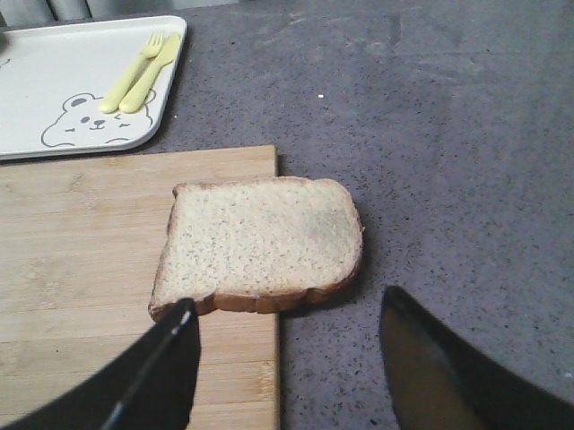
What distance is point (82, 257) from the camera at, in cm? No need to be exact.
33
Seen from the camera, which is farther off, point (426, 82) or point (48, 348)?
point (426, 82)
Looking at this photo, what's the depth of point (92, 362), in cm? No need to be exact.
27
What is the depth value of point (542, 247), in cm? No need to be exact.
31
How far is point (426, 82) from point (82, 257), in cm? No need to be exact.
36
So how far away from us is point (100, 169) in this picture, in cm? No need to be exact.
39
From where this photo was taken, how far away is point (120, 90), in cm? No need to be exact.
49
